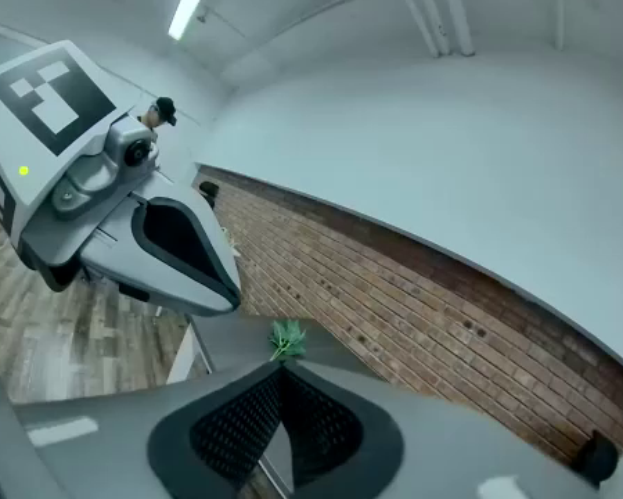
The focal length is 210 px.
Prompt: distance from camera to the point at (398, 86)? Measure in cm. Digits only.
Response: 123.5

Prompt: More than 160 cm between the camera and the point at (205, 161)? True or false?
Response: True.

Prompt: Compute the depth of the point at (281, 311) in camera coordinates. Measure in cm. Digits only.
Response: 141.4

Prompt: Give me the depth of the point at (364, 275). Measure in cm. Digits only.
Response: 116.4

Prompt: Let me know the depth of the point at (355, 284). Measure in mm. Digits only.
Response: 1180

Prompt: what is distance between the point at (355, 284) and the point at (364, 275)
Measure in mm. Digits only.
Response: 77

